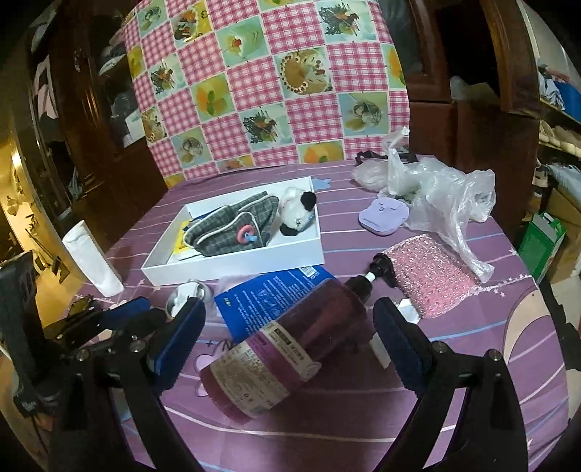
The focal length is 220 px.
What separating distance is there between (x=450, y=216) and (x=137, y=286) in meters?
0.456

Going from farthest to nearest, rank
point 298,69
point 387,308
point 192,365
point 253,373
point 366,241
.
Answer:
point 298,69
point 366,241
point 192,365
point 253,373
point 387,308

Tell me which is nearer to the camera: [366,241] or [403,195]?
[366,241]

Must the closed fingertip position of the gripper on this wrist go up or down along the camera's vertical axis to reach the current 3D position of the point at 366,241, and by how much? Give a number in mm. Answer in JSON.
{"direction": "up", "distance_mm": 34}

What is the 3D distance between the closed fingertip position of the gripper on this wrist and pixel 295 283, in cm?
12.3

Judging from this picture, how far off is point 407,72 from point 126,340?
0.675 metres

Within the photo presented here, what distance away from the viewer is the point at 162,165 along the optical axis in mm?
645

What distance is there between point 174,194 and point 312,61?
0.563m

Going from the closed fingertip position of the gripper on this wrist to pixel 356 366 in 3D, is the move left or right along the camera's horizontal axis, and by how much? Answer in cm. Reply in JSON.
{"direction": "right", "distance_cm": 5.6}

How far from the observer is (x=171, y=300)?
0.821 ft

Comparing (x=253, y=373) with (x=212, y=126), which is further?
(x=212, y=126)

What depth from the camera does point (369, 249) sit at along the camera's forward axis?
0.268m

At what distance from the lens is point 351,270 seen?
0.819 feet

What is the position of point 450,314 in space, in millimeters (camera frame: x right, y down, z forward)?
(158, 74, 166)

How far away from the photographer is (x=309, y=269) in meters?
0.266

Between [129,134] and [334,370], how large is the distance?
968 millimetres

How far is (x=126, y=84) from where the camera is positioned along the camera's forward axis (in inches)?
20.46

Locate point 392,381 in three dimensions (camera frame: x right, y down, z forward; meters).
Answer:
(0.085, 0.115, 0.139)

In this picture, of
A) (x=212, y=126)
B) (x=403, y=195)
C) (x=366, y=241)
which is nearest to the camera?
(x=366, y=241)

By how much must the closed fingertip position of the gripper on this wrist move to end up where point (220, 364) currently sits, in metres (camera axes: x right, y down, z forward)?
(-0.048, 0.051, 0.005)

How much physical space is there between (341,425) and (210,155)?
67.6cm

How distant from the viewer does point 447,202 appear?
7.70 inches

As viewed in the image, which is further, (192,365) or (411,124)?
(411,124)

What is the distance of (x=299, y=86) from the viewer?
43.2 cm

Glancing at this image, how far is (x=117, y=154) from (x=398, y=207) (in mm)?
985

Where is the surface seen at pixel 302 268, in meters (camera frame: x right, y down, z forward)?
(0.018, 0.036, 0.269)

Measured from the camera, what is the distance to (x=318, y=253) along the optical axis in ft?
0.837
